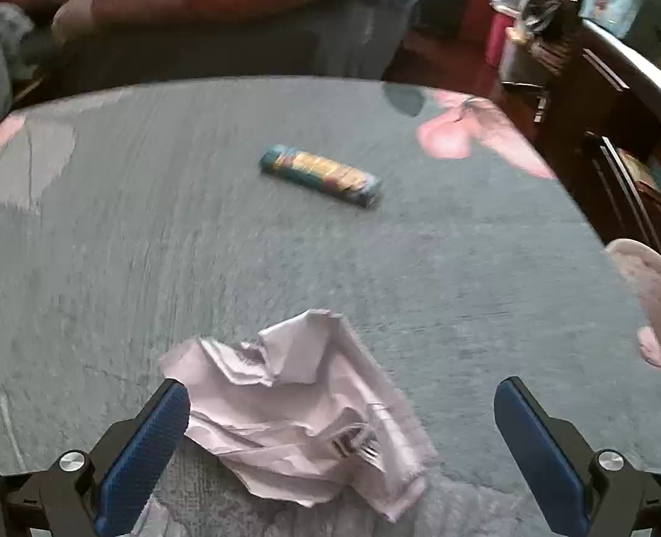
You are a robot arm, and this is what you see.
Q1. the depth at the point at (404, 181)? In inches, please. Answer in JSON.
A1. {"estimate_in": 10.1}

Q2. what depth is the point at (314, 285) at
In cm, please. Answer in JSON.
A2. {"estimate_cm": 19.3}

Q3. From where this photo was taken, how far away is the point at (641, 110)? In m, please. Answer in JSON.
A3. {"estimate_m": 0.653}

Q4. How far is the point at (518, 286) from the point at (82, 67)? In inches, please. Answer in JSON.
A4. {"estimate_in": 32.0}

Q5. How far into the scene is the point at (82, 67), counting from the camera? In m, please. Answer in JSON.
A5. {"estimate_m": 0.548}

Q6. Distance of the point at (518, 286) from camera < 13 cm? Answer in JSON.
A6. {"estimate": false}

